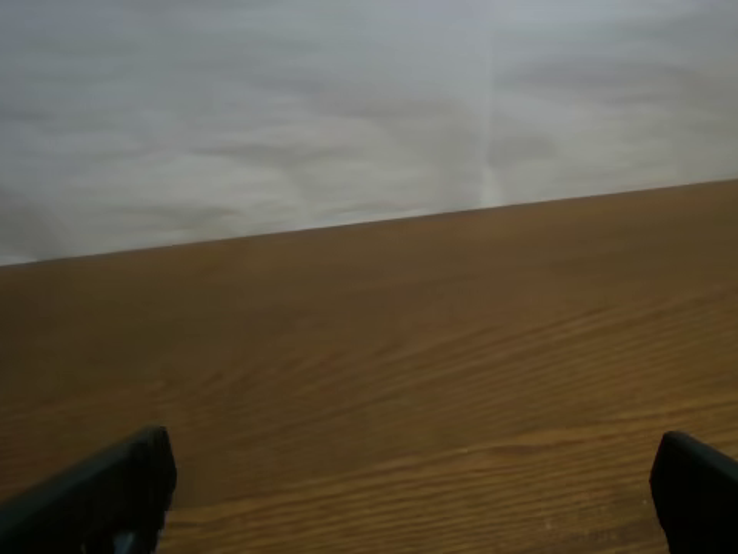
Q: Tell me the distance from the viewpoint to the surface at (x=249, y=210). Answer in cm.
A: Relative to the camera, the surface at (x=249, y=210) sits at a depth of 62.3 cm.
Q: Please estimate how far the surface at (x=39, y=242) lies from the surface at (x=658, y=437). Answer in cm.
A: Measured point to point, the surface at (x=39, y=242) and the surface at (x=658, y=437) are 64.8 cm apart.
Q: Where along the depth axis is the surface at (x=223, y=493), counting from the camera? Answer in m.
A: In this image, the depth of the surface at (x=223, y=493) is roughly 0.308 m.
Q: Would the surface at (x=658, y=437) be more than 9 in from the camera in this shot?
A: Yes.
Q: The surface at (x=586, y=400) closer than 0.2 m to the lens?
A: No.
